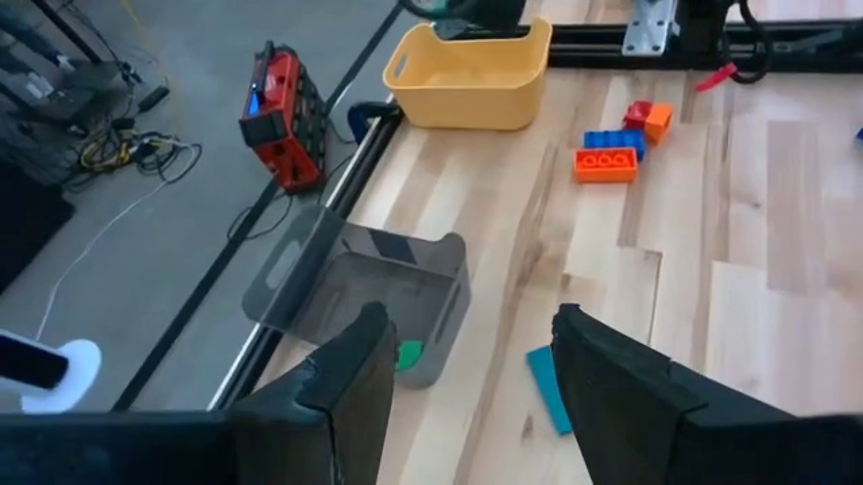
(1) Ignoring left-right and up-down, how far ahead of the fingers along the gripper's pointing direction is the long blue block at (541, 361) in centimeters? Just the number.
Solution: 23.4
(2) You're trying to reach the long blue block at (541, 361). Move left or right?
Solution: right
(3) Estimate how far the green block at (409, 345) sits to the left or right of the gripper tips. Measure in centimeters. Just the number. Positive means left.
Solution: 3.5
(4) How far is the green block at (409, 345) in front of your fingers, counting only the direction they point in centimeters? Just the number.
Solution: 24.9
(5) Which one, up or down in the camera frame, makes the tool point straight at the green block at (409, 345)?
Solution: down
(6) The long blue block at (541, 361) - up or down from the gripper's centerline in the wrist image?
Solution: down
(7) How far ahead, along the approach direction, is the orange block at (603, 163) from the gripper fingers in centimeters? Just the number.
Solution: 39.3
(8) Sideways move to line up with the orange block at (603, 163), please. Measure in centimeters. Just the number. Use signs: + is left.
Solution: -17.6
